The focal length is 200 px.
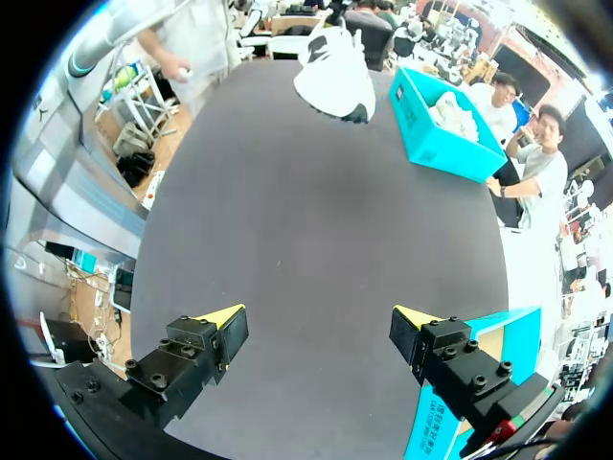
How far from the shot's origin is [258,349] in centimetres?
30.2

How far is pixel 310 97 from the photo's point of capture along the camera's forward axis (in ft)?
0.730

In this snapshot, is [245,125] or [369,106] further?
[245,125]

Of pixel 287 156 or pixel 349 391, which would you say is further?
pixel 287 156

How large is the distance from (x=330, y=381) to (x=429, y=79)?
0.931 meters

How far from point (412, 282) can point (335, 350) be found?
19.9 centimetres

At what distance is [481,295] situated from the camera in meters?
0.369

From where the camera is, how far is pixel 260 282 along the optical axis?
342mm

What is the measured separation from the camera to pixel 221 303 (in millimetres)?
321

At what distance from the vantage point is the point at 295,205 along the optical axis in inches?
15.66

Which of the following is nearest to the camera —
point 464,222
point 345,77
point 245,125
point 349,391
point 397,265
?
point 345,77

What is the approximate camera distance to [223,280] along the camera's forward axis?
0.335 meters

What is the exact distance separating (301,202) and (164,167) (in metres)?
1.617

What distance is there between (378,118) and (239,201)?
47.1cm

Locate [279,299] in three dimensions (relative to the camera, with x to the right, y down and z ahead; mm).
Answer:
(-71, 111, 336)

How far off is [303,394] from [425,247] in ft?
1.262

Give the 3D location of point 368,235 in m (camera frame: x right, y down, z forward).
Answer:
(0.096, -0.001, 0.391)

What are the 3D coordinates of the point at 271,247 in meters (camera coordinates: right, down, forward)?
(-0.089, 0.022, 0.365)

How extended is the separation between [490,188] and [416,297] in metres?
0.551

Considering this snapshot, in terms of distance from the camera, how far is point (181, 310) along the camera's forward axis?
304 millimetres

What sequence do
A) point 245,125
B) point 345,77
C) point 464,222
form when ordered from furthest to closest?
point 245,125 > point 464,222 > point 345,77

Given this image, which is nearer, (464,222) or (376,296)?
(376,296)

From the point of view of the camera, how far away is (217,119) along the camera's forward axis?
0.473m
